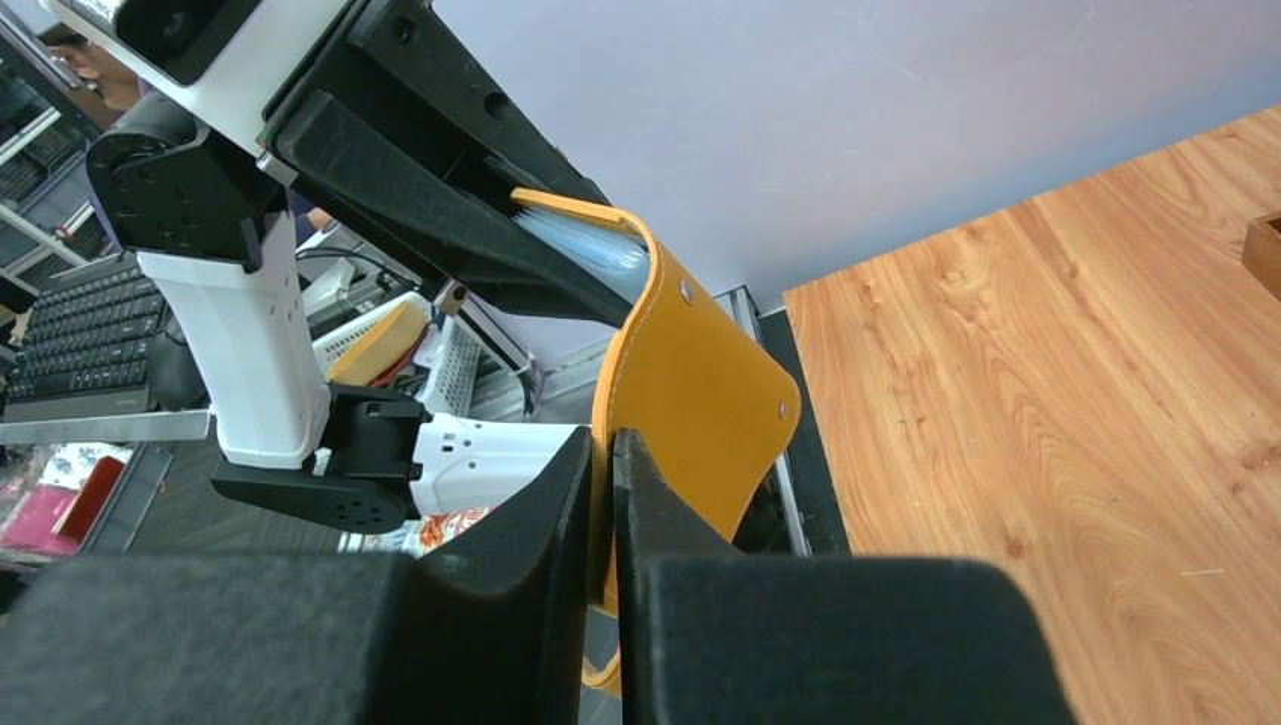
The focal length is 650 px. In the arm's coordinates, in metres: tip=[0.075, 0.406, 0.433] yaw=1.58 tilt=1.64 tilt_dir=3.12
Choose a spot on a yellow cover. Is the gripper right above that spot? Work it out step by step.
Yellow cover: at (695, 388)
Where the gripper would land: below the picture
Offset right in the picture ≈ 0.018 m
Offset up in the picture ≈ 0.018 m
Picture right, in the arm's axes = (cos(yaw), sin(yaw)) = (cos(1.58), sin(1.58)) = (-0.009, 1.000)
Picture up, in the arm's axes = (-sin(yaw), cos(yaw)) = (-1.000, -0.009)
Move = offset right * picture right + offset up * picture up = 0.018 * (-0.009, 1.000) + 0.018 * (-1.000, -0.009) = (-0.018, 0.018) m
New position = tip + move = (0.075, 0.406) + (-0.018, 0.018) = (0.057, 0.424) m
Distance to move = sqrt((-0.018)^2 + 0.018^2) = 0.025 m
Lined up (within 0.02 m)? 0.025 >= 0.02, so no
